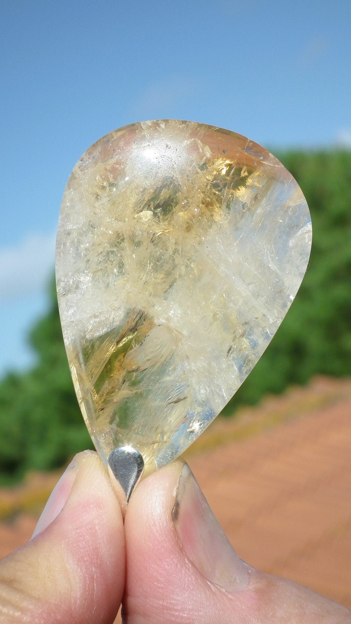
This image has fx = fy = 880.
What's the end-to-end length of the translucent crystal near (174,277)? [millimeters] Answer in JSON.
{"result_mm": 46}

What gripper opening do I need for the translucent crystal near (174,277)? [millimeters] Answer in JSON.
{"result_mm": 31}

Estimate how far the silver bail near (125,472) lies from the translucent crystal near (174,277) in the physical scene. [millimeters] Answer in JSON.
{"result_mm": 26}

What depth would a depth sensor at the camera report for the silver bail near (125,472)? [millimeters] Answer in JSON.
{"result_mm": 113}

